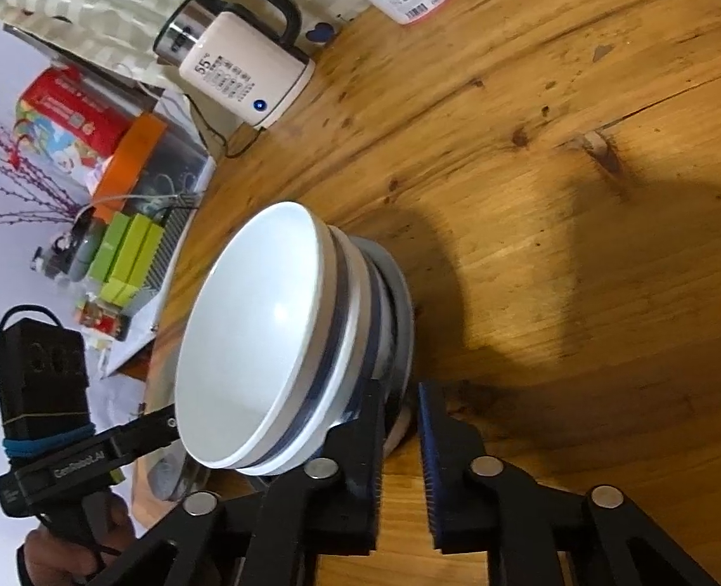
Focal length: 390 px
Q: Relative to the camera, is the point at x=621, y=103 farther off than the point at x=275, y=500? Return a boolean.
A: true
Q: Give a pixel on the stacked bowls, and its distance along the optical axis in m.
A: x=282, y=341, 0.19 meters
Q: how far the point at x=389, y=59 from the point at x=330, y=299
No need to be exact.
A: 0.33 meters
